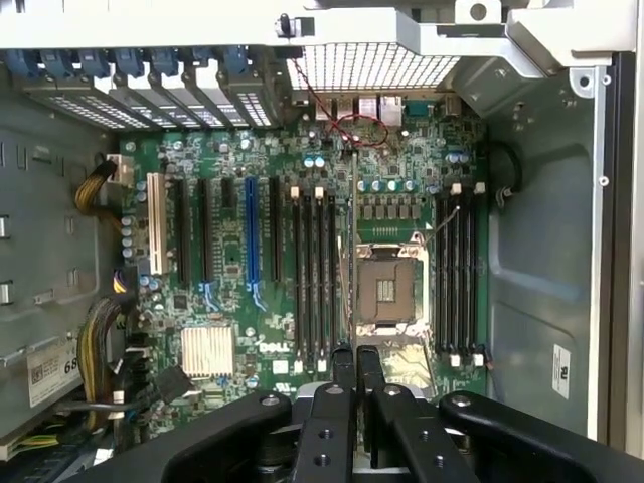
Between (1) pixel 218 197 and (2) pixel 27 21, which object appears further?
(1) pixel 218 197

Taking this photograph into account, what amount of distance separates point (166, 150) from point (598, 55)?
0.313 meters

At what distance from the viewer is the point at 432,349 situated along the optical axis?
35.4 cm

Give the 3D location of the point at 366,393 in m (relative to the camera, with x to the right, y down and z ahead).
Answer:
(0.014, 0.044, 0.118)

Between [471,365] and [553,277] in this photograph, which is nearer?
[553,277]

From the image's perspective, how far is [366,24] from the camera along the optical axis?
19.4cm

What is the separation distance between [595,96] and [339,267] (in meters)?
0.216

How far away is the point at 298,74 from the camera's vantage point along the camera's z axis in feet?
0.904

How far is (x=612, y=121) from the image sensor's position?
19.7 cm

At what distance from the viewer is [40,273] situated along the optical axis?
0.845ft

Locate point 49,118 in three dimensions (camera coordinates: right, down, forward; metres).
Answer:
(-0.185, -0.087, 0.267)

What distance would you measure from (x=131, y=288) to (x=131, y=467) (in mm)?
293

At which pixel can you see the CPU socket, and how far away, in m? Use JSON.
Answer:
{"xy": [387, 292], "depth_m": 0.351}

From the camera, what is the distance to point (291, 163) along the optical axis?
1.138 ft

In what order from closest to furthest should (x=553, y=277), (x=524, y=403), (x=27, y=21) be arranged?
1. (x=27, y=21)
2. (x=553, y=277)
3. (x=524, y=403)

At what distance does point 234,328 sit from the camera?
0.354m

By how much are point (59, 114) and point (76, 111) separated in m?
0.012

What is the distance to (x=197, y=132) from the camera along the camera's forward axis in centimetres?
34.5
